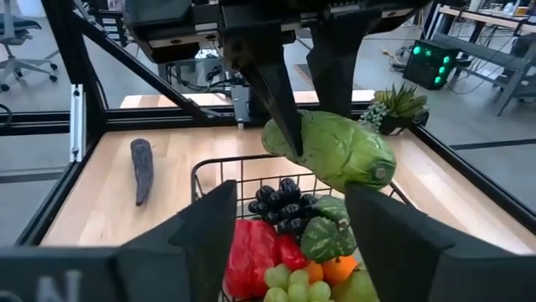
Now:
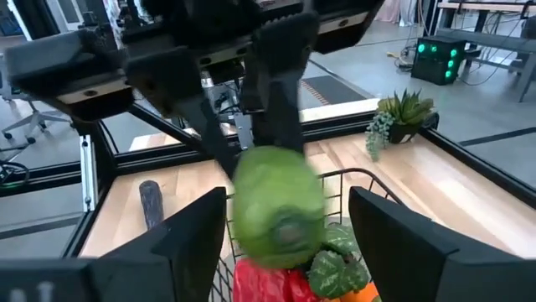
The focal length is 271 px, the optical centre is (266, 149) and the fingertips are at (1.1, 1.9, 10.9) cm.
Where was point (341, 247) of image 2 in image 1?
[335, 215]
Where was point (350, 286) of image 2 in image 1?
[338, 251]
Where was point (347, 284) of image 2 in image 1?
[335, 249]
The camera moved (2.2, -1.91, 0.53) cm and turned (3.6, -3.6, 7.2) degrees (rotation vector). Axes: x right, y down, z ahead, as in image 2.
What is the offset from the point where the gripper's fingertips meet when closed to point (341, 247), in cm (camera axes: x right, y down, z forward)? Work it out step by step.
Same point in image 1: (335, 215)
Lens distortion: small
Without the rotation = (335, 215) rotated by (-3.6, 3.6, -7.2) degrees = (364, 224)
Shift in x = 364 - 341 = 23 px
Pixels from centre = 364 - 266 = 98 px
Depth = (focal length × move right - pixels from centre × move ahead) / shift = (271 × 2.2 - 98 × 0.53) / 23 = (596.2 - 51.94) / 23 = 544.26 / 23 = 23.7 cm
Right of the camera = (x - centre x) × depth / focal length = (341 - 266) × 23.7 / 271 = 6.6 cm
Down from the camera = (y - centre y) × depth / focal length = (247 - 149) × 23.7 / 271 = 8.6 cm
From the fingertips = (right, down, depth) - fingertips = (6.6, 8.6, 23.7) - (1.1, 1.9, 10.9) = (5.5, 6.7, 12.8) cm
Between the fingers? no
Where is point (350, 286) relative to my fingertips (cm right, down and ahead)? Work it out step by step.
Same point in image 1: (338, 251)
Lens distortion: small
Without the rotation = (338, 251) rotated by (-3.6, 3.6, -7.2) degrees = (373, 262)
Shift in y = 262 - 286 = -24 px
Pixels from centre = 262 - 149 = 113 px
Depth = (focal length × move down - pixels from centre × move ahead) / shift = (271 × (-1.91) - 113 × 0.53) / (-24) = (-517.61 - 59.89) / (-24) = -577.5 / (-24) = 24.1 cm
Right of the camera = (x - centre x) × depth / focal length = (350 - 266) × 24.1 / 271 = 7.5 cm
Down from the camera = (y - centre y) × depth / focal length = (286 - 149) × 24.1 / 271 = 12.2 cm
From the fingertips = (right, down, depth) - fingertips = (7.5, 12.2, 24.1) - (1.1, 1.9, 10.9) = (6.4, 10.3, 13.2) cm
Between the fingers? no
